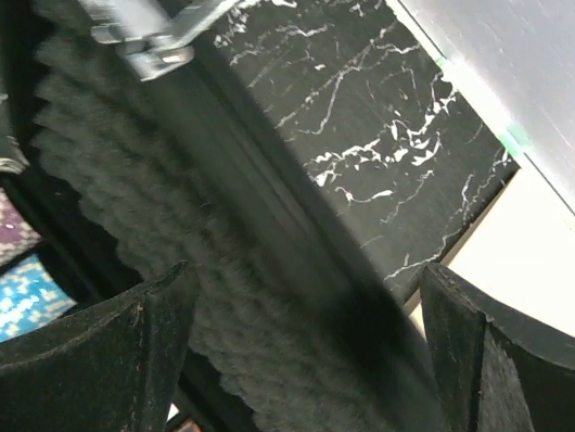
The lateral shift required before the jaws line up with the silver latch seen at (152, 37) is 35 millimetres left.
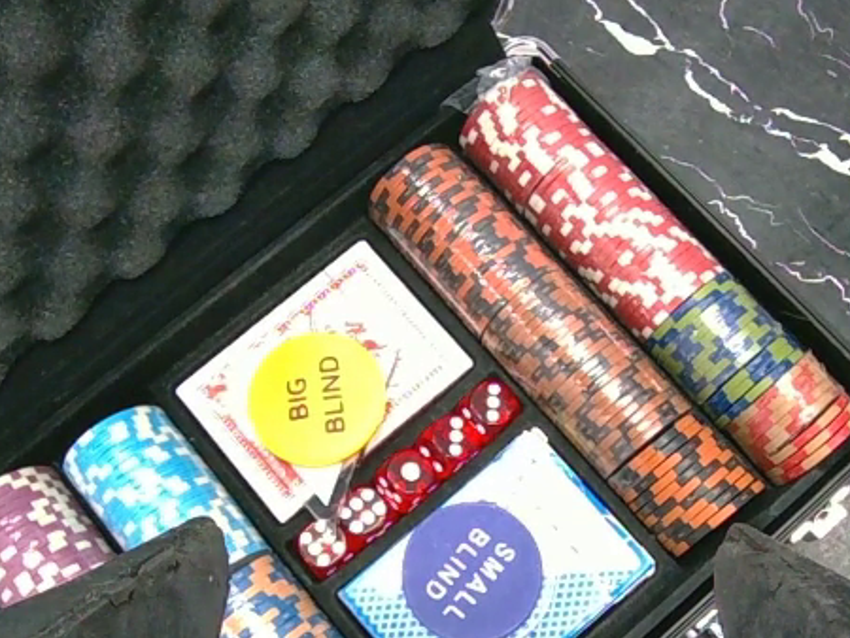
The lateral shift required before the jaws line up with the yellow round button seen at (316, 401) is 56 millimetres left.
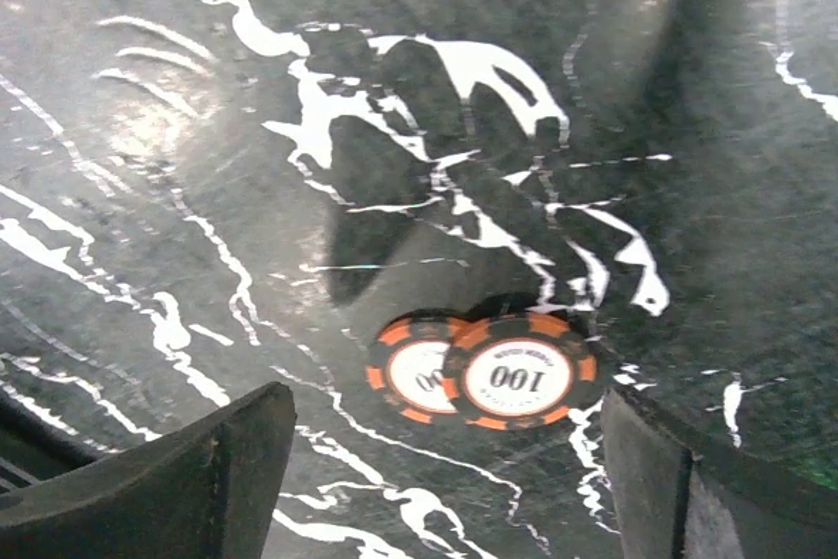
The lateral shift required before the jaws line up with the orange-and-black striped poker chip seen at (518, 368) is 19 millimetres right.
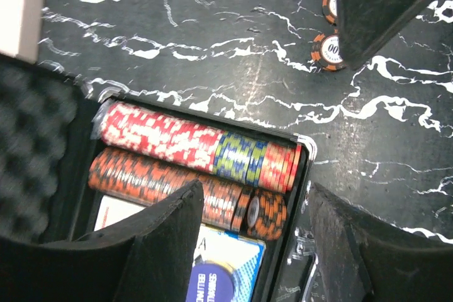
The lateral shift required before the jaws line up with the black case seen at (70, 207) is 170 millimetres left.
